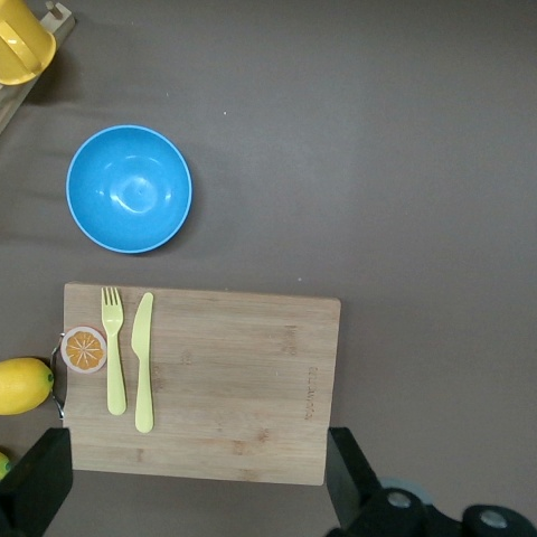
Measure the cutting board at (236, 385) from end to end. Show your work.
Actual span ≈ 32.5 cm
Edges: (67, 375), (331, 392)
Span in pixels = √((331 - 67)² + (392 - 375)²) = 265 px
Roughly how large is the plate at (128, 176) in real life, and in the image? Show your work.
Actual span ≈ 13.6 cm
Edges: (129, 125), (129, 253)
Span in pixels = 253 - 125 = 128 px
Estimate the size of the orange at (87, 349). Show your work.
Actual span ≈ 5.5 cm
Edges: (60, 349), (105, 349)
Span in pixels = 105 - 60 = 45 px
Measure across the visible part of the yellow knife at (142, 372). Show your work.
Actual span ≈ 16.7 cm
Edges: (142, 299), (142, 432)
Span in pixels = 432 - 299 = 133 px
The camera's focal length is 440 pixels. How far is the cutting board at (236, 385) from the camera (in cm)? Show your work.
Depth = focal length × actual span / span in pixels = 440 × 32.5 / 265 = 54.0 cm
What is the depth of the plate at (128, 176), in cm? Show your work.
Depth = focal length × actual span / span in pixels = 440 × 13.6 / 128 = 46.8 cm
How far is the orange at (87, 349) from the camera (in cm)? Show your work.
Depth = focal length × actual span / span in pixels = 440 × 5.5 / 45 = 53.8 cm
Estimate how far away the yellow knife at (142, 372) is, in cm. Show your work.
Depth = focal length × actual span / span in pixels = 440 × 16.7 / 133 = 55.2 cm
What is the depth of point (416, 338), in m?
0.533
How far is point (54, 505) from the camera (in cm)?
13.4
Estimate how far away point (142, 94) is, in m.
0.505
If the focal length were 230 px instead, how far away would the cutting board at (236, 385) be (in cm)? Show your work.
Depth = focal length × actual span / span in pixels = 230 × 32.5 / 265 = 28.2 cm
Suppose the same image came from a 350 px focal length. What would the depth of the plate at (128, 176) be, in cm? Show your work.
Depth = focal length × actual span / span in pixels = 350 × 13.6 / 128 = 37.2 cm
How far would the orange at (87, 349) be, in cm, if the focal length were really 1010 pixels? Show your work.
Depth = focal length × actual span / span in pixels = 1010 × 5.5 / 45 = 123.4 cm
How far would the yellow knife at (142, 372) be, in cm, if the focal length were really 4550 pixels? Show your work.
Depth = focal length × actual span / span in pixels = 4550 × 16.7 / 133 = 571.3 cm
